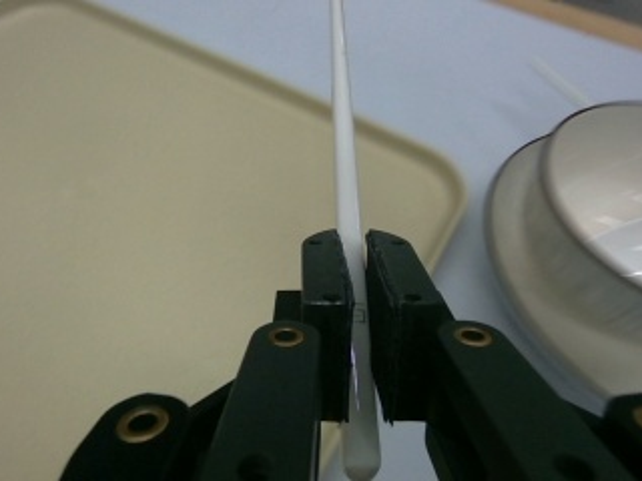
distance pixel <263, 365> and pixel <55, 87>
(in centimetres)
30.7 cm
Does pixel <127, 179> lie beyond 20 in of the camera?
no
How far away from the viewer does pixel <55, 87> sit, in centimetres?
28.8 cm
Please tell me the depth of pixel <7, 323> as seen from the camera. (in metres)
0.193 m
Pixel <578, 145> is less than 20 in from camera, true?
yes
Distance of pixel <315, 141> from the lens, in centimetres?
27.3 cm
